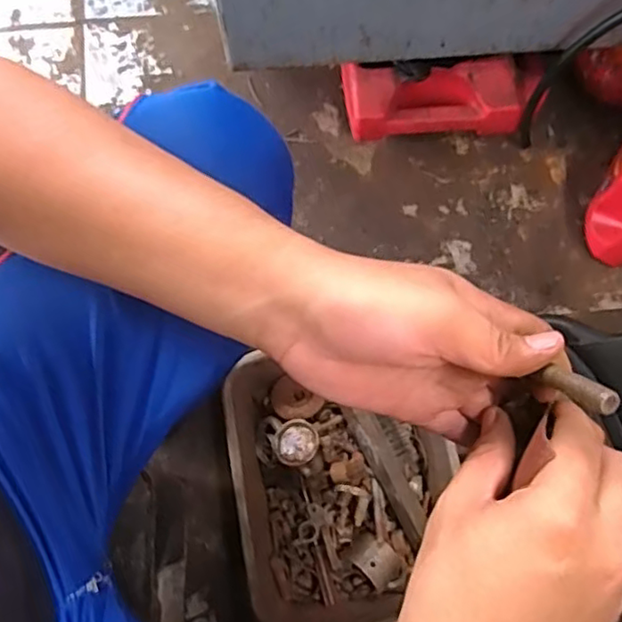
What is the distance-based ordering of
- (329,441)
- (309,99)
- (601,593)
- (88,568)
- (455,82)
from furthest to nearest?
(309,99), (455,82), (329,441), (88,568), (601,593)

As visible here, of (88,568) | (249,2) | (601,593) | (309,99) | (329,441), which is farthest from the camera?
(309,99)

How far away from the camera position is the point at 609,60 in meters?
0.877

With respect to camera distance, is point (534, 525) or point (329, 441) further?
point (329, 441)

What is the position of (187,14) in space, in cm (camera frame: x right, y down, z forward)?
(-19.3, -46.5, 103.3)

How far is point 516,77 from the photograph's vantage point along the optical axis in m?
0.907

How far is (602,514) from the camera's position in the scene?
0.261 meters

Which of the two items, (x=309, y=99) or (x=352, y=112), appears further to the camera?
(x=309, y=99)

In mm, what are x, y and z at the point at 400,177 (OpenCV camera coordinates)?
(134, -196, 953)

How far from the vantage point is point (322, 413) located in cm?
80.2

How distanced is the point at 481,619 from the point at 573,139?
0.882 m

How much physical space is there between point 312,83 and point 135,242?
2.507 feet

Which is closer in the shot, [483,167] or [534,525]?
[534,525]

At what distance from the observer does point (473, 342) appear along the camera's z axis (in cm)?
29.0

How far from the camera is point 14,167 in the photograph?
325 mm

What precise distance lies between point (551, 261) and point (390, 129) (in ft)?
0.975

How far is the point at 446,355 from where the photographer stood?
29.2 cm

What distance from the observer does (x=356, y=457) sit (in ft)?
2.598

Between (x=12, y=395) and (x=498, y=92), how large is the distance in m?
0.767

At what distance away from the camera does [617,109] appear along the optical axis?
3.197 feet

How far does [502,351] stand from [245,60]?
0.615m

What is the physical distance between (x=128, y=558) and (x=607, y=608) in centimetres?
47.5

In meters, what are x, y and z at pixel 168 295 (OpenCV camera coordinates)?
(-0.074, -0.008, 0.335)
